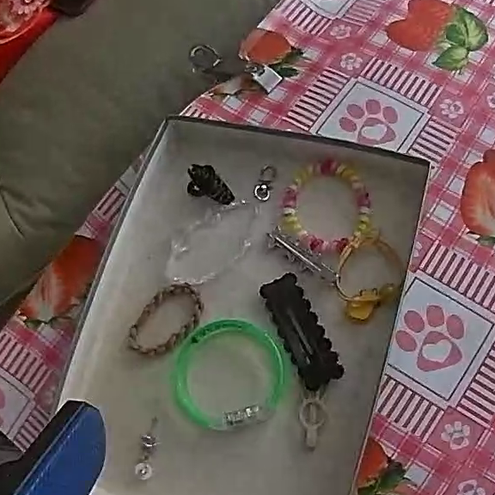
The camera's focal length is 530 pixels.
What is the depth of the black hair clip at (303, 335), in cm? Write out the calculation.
Real size ~ 8.1 cm
Edge pixels: (276, 279), (327, 384)
Apparent size = sqrt((327 - 276)**2 + (384 - 279)**2) = 117 px
Distance from the camera = focal length * real size / apparent size = 530 * 8.1 / 117 = 36.7 cm
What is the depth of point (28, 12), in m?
0.631
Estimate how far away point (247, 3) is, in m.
0.593
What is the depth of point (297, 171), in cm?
40.0
